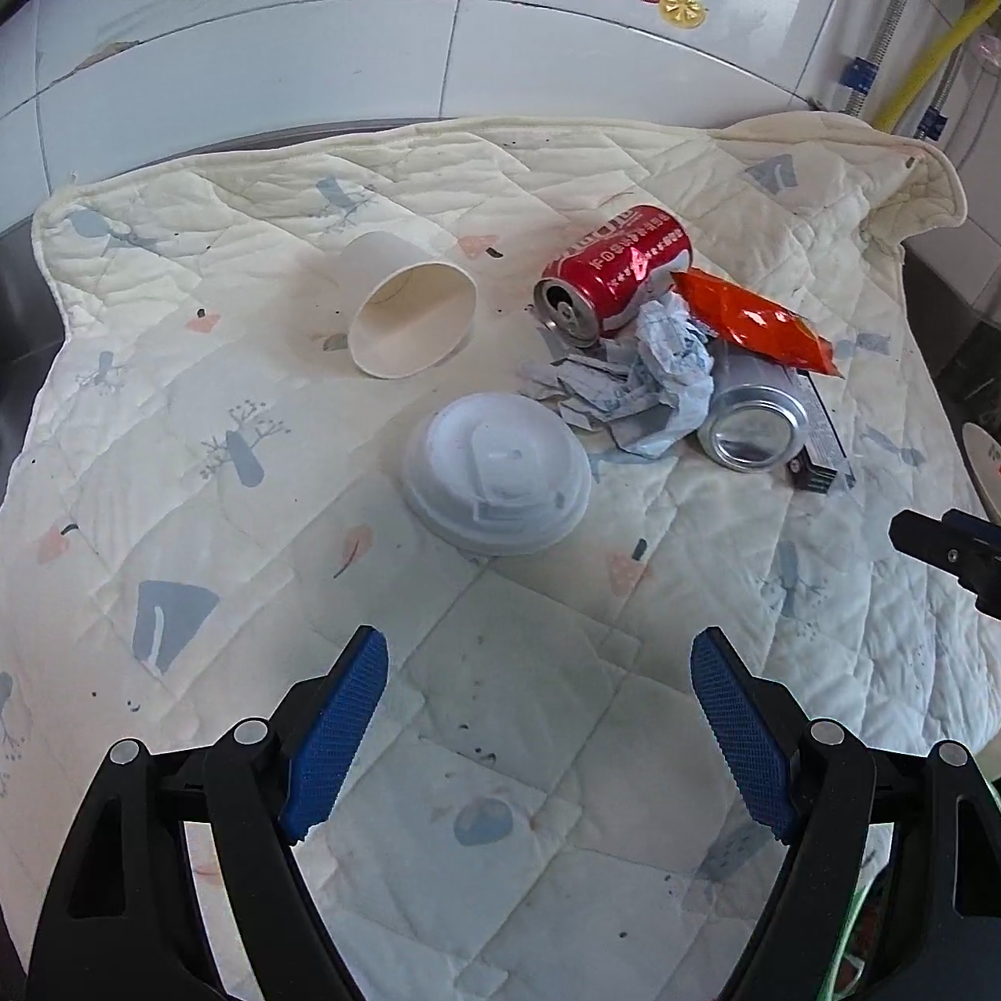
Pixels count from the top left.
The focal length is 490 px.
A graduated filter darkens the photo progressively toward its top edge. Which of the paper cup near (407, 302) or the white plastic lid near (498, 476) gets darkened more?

the paper cup

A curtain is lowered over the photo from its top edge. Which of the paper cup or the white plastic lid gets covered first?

the paper cup

